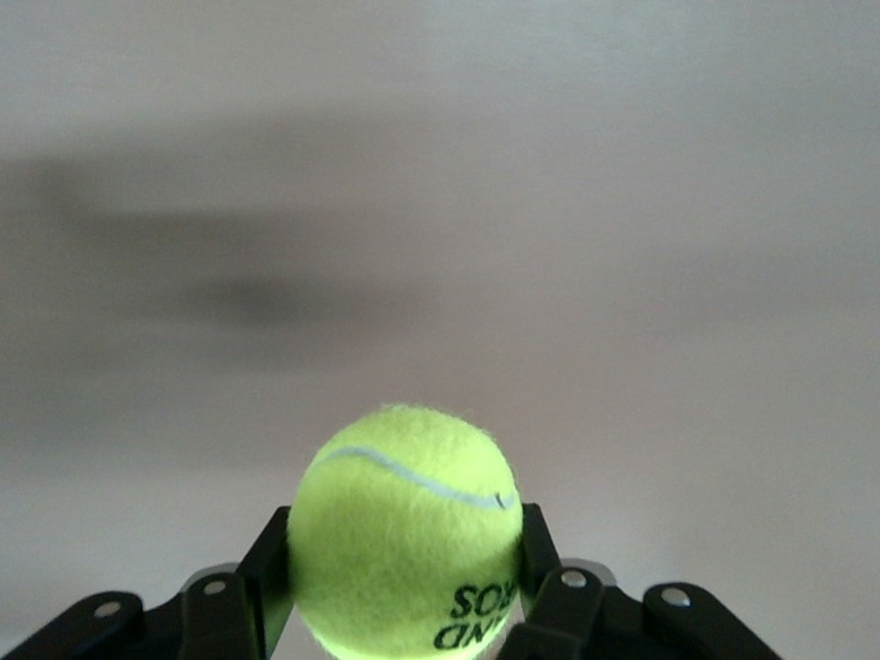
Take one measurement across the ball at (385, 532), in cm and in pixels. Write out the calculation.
Real size: about 5.9 cm
Opposite edges: (289, 532), (520, 532)
Size in pixels = 520 - 289 = 231 px
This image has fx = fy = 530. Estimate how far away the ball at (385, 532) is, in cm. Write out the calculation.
Depth = focal length * real size / size in pixels = 530 * 5.9 / 231 = 13.5 cm
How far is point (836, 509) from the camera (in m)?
0.473
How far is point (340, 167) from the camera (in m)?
0.327
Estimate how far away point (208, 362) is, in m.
0.383
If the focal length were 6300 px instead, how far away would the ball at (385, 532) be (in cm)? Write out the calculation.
Depth = focal length * real size / size in pixels = 6300 * 5.9 / 231 = 160.9 cm
